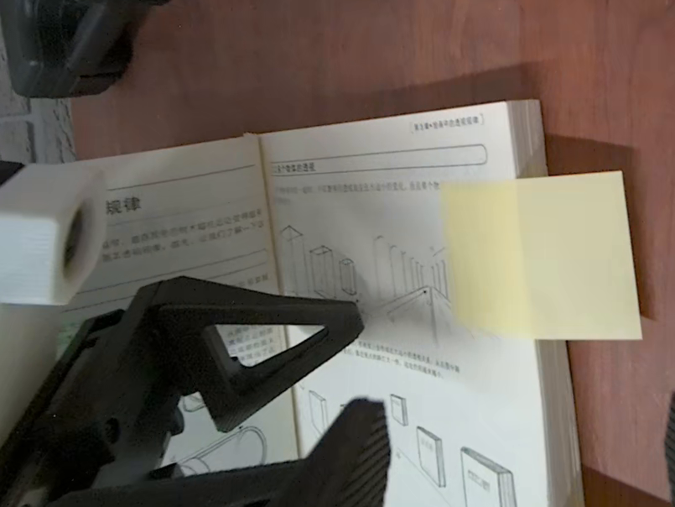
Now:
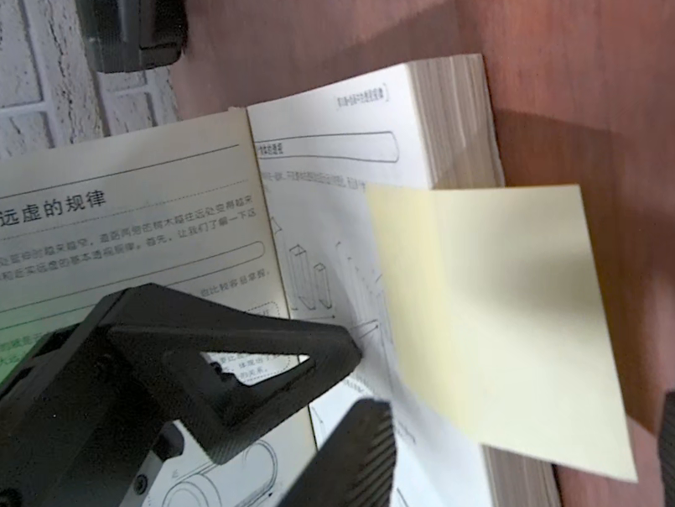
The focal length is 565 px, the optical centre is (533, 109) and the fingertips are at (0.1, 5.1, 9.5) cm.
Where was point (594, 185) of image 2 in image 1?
[626, 174]
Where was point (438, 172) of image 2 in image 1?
[520, 168]
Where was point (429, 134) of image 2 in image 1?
[516, 145]
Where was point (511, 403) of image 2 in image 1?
[560, 309]
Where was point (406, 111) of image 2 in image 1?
[501, 130]
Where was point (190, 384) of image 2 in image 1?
[216, 356]
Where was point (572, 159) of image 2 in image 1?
[604, 163]
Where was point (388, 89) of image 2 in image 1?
[484, 117]
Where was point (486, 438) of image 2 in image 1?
[539, 336]
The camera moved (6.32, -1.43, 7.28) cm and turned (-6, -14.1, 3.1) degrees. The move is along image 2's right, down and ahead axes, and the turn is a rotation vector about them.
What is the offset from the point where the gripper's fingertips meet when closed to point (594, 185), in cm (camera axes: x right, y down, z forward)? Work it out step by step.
In image 1: (626, 174)
Lens distortion: small
Without the rotation = (626, 174) rotated by (6, 14.1, -3.1) degrees = (779, 108)
Disparity in x = 779 - 594 = 185 px
Pixels from centre = 779 - 533 = 246 px
Depth = (focal length × move right - pixels from centre × move ahead) / disparity = (565 × 6.32 - 246 × 7.28) / 185 = (3570.8 - 1790.88) / 185 = 1779.92 / 185 = 9.6 cm
Right of the camera = (x - centre x) × depth / focal length = (594 - 533) × 9.6 / 565 = 1.0 cm
Down from the camera = (y - centre y) × depth / focal length = (185 - 109) × 9.6 / 565 = 1.3 cm
Offset = (right, down, depth) - fingertips = (1.0, 1.3, 9.6) - (0.1, 5.1, 9.5) = (0.9, -3.8, 0.1) cm
If I closed now, would that point be between the fingertips? no
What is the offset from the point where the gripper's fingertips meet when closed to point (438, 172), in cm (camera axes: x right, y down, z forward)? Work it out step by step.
In image 1: (520, 168)
Lens distortion: small
Without the rotation = (520, 168) rotated by (6, 14.1, -3.1) degrees = (663, 106)
Disparity in x = 663 - 438 = 225 px
Pixels from centre = 663 - 533 = 130 px
Depth = (focal length × move right - pixels from centre × move ahead) / disparity = (565 × 6.32 - 130 × 7.28) / 225 = (3570.8 - 946.4) / 225 = 2624.4 / 225 = 11.7 cm
Right of the camera = (x - centre x) × depth / focal length = (438 - 533) × 11.7 / 565 = -2.0 cm
Down from the camera = (y - centre y) × depth / focal length = (172 - 109) × 11.7 / 565 = 1.3 cm
Offset = (right, down, depth) - fingertips = (-2.0, 1.3, 11.7) - (0.1, 5.1, 9.5) = (-2.1, -3.8, 2.2) cm
If I closed now, would that point be between the fingertips? no
